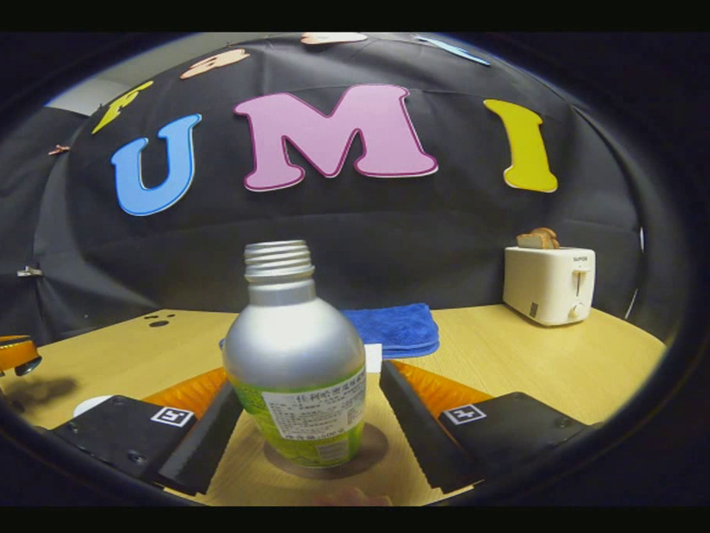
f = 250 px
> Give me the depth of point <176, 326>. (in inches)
17.3 in.
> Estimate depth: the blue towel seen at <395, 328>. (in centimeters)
38.3 cm.
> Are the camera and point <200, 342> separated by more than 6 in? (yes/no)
Yes.
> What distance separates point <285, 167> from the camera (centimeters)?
41.7 cm.
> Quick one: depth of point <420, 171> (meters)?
0.414 m.
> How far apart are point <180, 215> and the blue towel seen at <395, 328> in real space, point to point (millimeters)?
519 mm.
